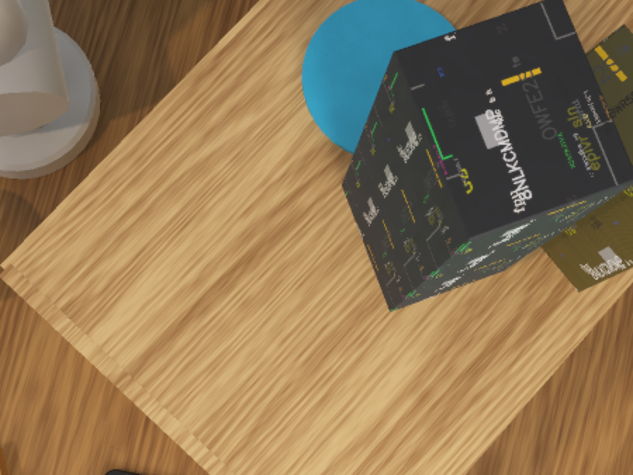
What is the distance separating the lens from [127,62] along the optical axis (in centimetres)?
96.2

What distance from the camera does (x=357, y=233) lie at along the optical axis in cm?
64.1

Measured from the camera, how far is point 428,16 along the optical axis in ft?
2.17

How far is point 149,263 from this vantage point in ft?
2.07

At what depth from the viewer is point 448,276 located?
538 millimetres

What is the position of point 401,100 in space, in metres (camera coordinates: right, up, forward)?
(0.031, 0.051, 0.443)

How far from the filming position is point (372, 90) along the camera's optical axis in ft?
2.14

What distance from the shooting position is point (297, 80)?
2.146ft

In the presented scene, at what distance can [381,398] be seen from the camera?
0.63 metres

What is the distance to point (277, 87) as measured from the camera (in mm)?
653
